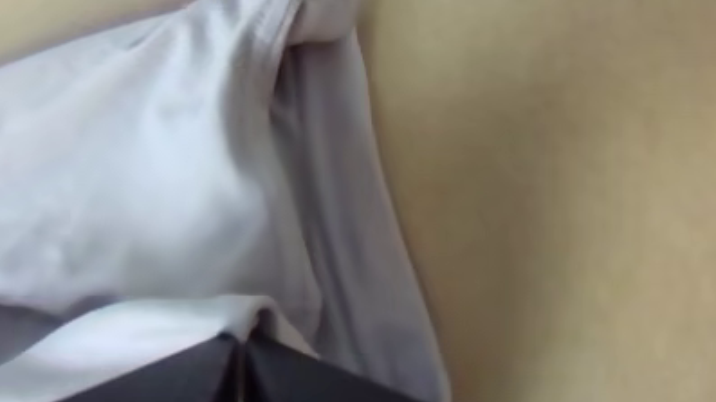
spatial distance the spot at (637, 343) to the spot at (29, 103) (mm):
239
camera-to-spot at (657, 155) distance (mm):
222
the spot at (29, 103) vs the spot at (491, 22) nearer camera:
spot at (29, 103)
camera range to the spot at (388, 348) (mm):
210
